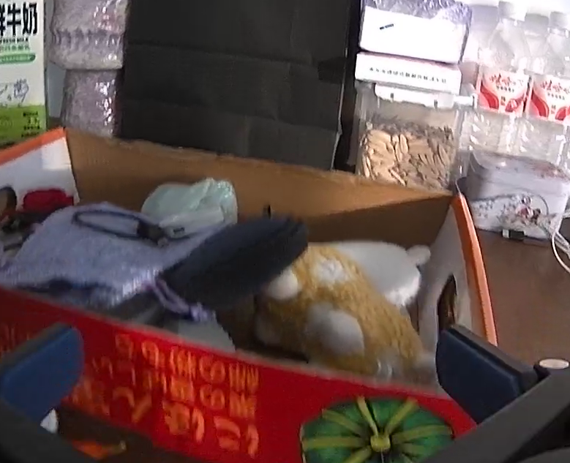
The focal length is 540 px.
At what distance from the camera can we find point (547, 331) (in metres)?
0.358

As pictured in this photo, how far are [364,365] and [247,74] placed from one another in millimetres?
395

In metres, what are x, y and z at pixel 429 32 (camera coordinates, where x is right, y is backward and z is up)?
(0.137, -0.473, 0.184)

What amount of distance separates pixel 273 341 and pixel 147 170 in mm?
199

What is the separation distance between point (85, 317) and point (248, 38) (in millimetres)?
420

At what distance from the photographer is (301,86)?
546 mm

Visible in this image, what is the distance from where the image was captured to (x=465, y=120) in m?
0.517

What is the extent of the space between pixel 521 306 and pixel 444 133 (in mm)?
206

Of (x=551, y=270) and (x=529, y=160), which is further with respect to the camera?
(x=529, y=160)

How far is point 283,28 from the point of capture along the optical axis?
533 millimetres

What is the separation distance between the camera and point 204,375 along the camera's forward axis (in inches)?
7.99

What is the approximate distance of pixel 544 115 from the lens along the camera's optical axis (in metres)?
0.544

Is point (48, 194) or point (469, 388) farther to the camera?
point (48, 194)

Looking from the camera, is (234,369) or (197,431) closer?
(234,369)

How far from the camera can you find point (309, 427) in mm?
203

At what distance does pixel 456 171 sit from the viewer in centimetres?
55.0

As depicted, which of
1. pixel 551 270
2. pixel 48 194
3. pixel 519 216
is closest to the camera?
pixel 48 194

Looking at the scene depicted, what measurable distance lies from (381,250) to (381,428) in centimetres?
15.7

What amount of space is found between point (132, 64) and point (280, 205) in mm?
302

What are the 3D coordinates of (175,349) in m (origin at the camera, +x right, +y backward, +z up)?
(-0.041, -0.200, -0.045)

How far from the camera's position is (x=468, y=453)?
66mm

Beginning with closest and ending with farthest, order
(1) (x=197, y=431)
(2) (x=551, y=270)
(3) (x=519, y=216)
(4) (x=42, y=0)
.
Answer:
1. (1) (x=197, y=431)
2. (2) (x=551, y=270)
3. (3) (x=519, y=216)
4. (4) (x=42, y=0)

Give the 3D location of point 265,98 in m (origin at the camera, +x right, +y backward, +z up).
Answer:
(-0.020, -0.564, 0.140)
